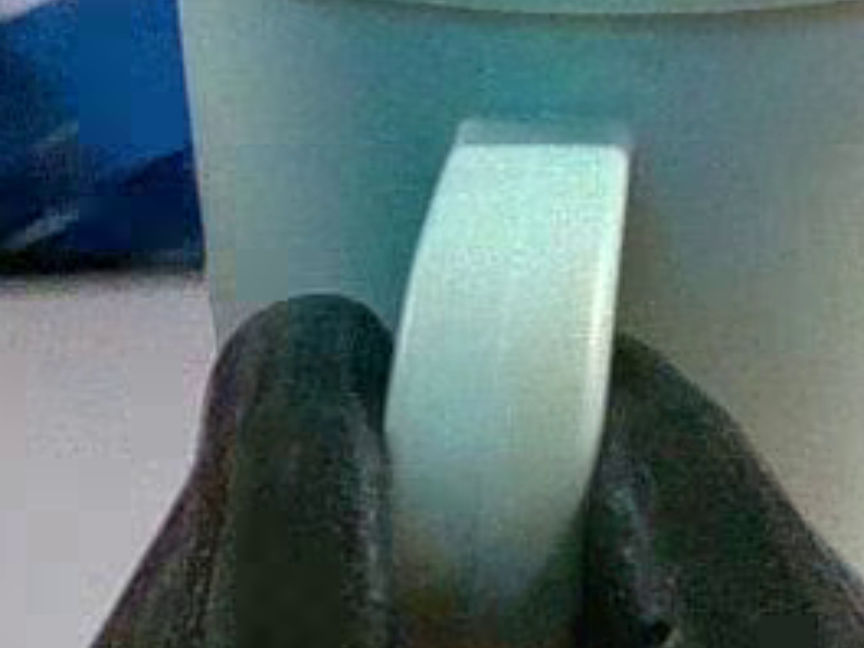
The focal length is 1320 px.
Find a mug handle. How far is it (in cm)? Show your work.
Location: (495, 400)
Edges: (390, 456), (585, 479)
Apparent size = √((585 - 390)² + (479 - 456)²) = 196 px
True size ≈ 1.1 cm
Depth = focal length · true size / apparent size = 1320 · 1.1 / 196 = 7.4 cm
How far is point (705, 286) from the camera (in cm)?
10.1
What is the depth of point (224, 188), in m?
0.128
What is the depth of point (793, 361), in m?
0.110
